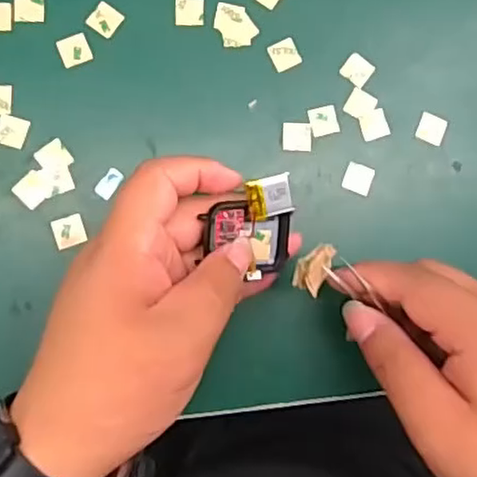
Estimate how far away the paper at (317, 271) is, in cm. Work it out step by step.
Endpoints: (326, 244), (301, 289)
Actual span: about 2.4 cm
Span in the image = sqrt((326 - 301)^2 + (289 - 244)^2) = 51 px
Focal length: about 630 px
Depth = focal length * actual span / span in the image = 630 * 2.4 / 51 = 29.6 cm
